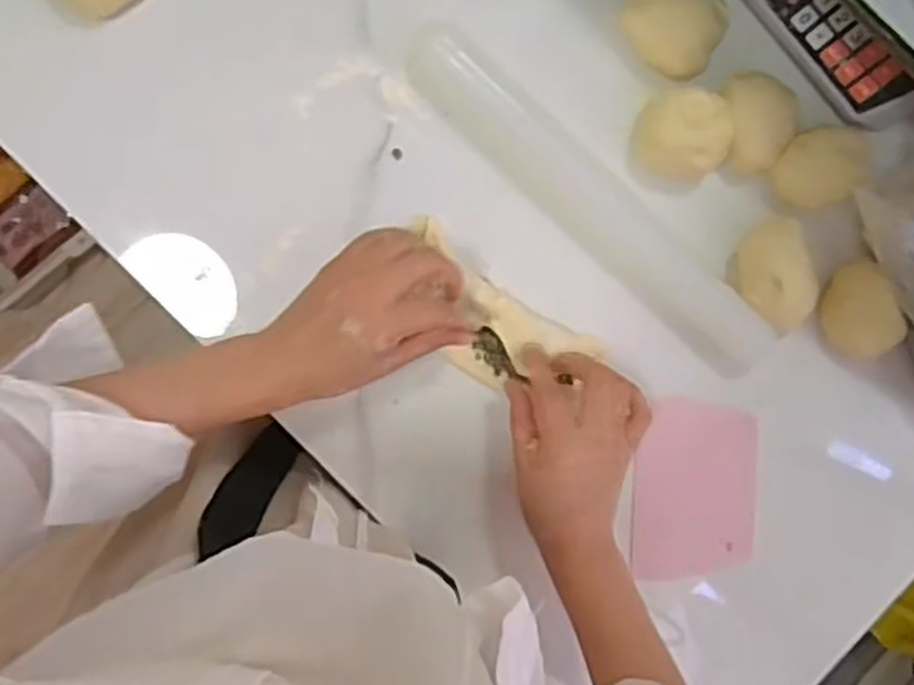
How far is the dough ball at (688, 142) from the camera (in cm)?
55.6
